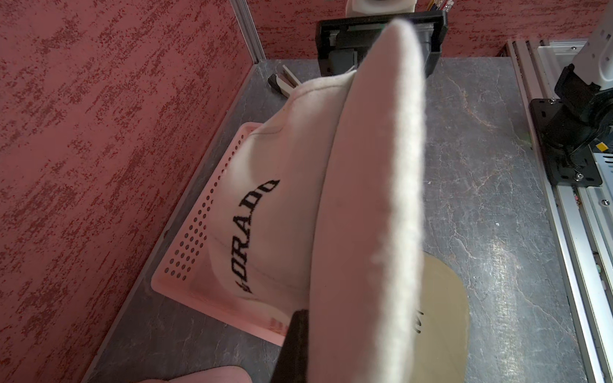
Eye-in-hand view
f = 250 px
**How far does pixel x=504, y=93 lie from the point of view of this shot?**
552mm

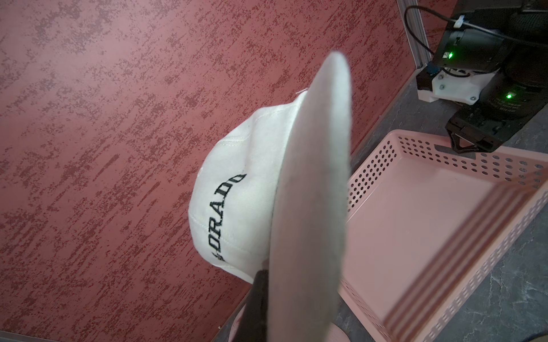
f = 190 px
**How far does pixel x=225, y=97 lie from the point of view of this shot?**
433mm

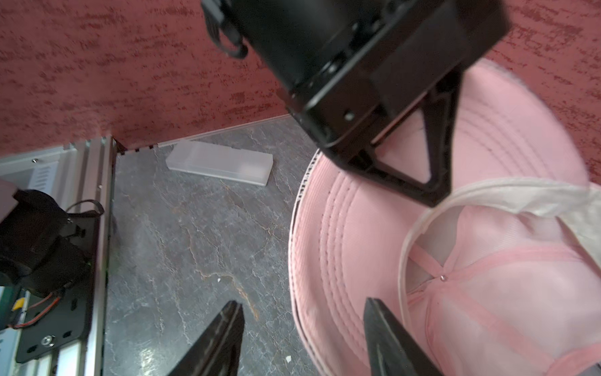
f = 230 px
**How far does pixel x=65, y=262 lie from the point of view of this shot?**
307mm

